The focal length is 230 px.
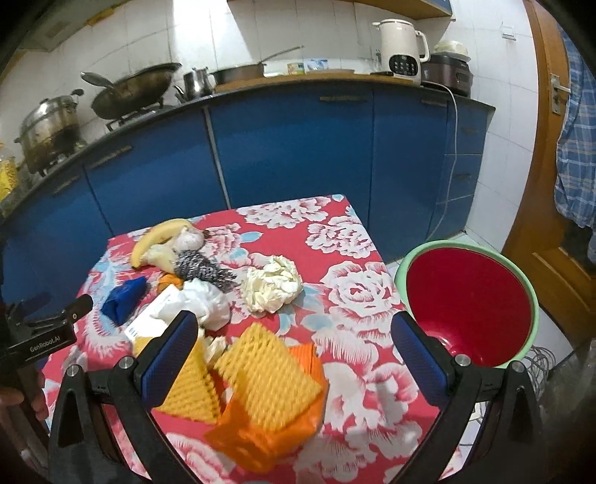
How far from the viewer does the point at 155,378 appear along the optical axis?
0.061 m

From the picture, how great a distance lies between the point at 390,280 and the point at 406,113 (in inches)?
24.69

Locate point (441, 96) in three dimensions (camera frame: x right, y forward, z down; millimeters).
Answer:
(528, 575, -550)

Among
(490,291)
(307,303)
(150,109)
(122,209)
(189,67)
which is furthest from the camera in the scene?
(189,67)

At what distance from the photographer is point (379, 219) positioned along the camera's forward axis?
0.820m

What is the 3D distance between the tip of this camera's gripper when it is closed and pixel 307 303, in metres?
0.129

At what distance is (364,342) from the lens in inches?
8.12

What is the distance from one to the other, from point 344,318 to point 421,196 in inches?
31.50

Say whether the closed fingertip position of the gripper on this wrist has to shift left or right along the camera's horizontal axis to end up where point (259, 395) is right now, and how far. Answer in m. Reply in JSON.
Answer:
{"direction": "left", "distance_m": 0.028}

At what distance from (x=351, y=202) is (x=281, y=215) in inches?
15.41

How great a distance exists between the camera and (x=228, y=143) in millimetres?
515

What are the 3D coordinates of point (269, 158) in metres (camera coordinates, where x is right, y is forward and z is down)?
(-0.073, 0.572, -0.232)

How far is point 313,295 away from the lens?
10.37 inches

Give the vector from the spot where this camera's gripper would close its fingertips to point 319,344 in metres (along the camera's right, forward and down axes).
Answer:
(0.021, 0.083, 0.061)

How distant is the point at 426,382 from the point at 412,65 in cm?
96.1

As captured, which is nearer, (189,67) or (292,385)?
(292,385)

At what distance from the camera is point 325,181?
0.663 m

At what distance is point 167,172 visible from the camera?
1.635 feet

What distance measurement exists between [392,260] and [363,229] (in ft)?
2.390

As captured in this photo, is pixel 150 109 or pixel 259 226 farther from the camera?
pixel 150 109

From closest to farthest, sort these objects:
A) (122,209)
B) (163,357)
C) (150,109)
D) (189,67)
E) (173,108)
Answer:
1. (163,357)
2. (173,108)
3. (122,209)
4. (150,109)
5. (189,67)

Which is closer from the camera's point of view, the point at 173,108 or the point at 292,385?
the point at 292,385

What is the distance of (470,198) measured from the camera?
959mm

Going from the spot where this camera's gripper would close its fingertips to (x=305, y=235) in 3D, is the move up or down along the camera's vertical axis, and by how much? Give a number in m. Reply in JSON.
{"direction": "up", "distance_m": 0.055}

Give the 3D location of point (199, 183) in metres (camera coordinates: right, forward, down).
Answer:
(-0.256, 0.548, -0.166)

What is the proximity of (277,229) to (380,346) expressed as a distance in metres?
0.247

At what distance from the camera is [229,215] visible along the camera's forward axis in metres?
0.437
